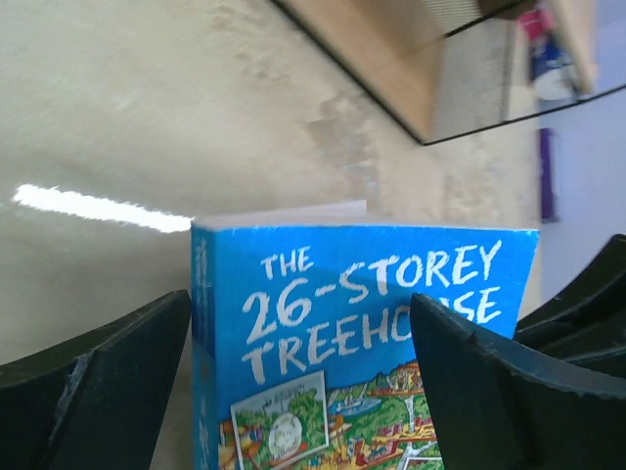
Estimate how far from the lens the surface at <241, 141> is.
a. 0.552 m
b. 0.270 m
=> b
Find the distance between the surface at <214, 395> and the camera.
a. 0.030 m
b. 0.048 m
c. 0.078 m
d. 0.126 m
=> d
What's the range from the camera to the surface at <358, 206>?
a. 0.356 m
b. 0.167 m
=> a
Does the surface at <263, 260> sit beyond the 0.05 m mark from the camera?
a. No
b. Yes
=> b
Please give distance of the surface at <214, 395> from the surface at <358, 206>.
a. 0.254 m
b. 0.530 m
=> a
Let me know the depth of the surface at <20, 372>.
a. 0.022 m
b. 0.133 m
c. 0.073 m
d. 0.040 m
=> c
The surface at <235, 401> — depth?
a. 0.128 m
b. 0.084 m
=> a
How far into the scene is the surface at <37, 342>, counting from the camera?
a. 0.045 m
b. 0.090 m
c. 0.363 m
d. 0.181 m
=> d
